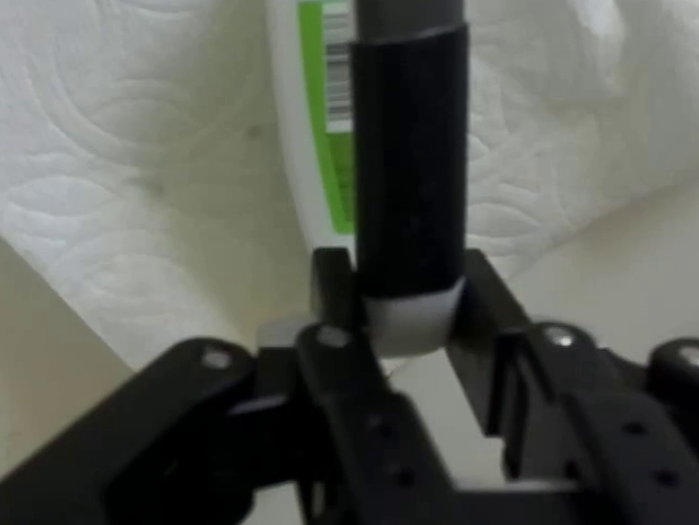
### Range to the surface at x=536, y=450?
12.1cm

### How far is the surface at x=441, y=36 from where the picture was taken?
12.8cm

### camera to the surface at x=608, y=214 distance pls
23.1cm

